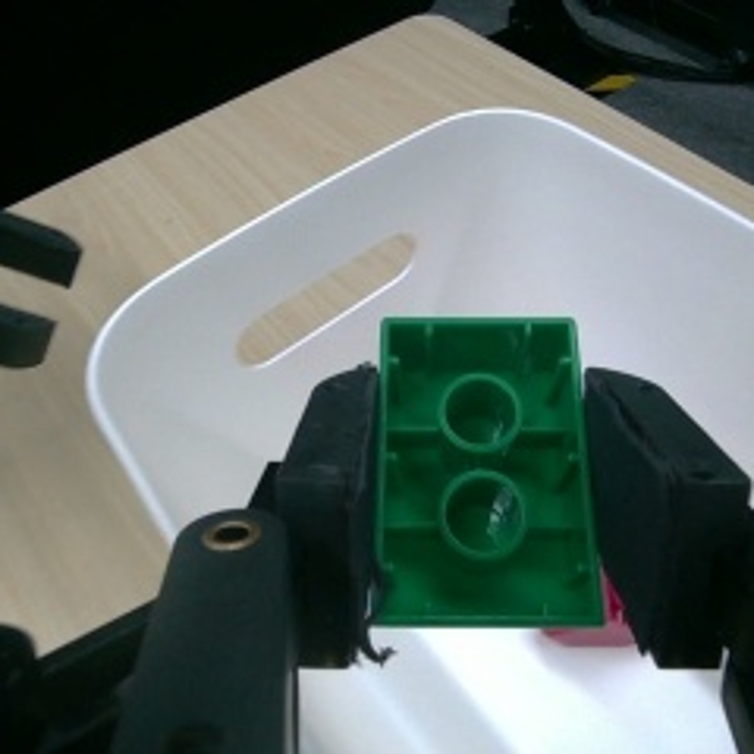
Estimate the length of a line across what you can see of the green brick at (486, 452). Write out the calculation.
True size ≈ 4.8 cm
Opposite edges: (486, 318), (486, 626)
Apparent size = 626 - 318 = 308 px
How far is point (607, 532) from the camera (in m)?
0.09
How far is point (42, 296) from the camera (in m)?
0.41
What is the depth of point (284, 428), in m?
0.28
